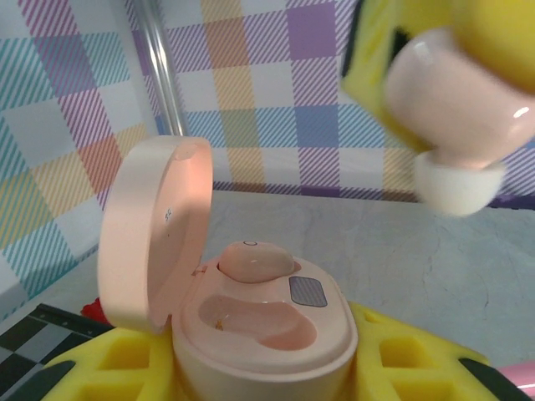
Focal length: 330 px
Q1. I need the length of the seated earbud @ (249, 262). [centimeters]
A1. Approximately 2 centimeters.

Q2. I'm wondering how far the charging case @ (276, 338) is from the hinged lid @ (130, 263). [centimeters]
A2. Approximately 3 centimeters.

Q3. Estimate how far from the lens the hinged lid @ (130, 263) is. [centimeters]
A3. Approximately 5 centimeters.

